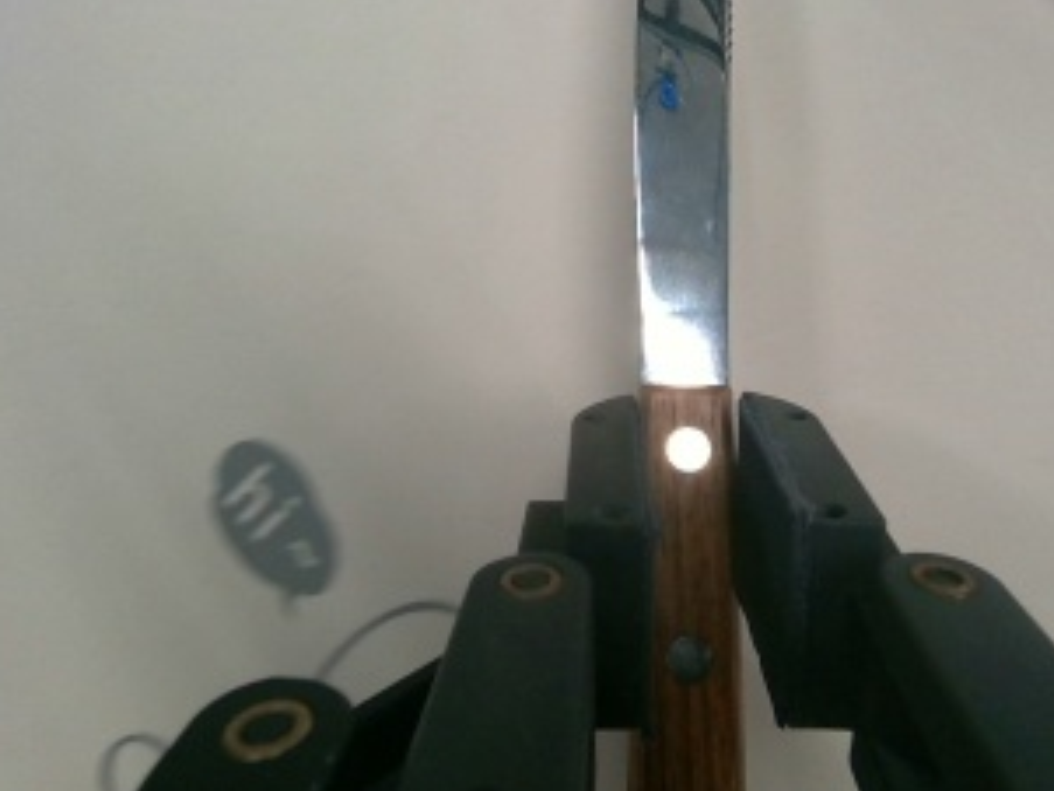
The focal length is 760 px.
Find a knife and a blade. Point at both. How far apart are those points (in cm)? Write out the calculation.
Knife: at (688, 747), depth ≈ 8.5 cm
Blade: at (695, 145), depth ≈ 9.7 cm
Gap in the image plane ≈ 7.2 cm
Depth gap = 9.7 - 8.5 = 1.2 cm
Straight-line distance = sqrt(gap in the image plane^2 + depth gap^2) = sqrt(7.2^2 + 1.2^2) = 7.3 cm
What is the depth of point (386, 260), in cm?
14.8
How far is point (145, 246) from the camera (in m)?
0.153
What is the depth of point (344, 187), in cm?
15.2
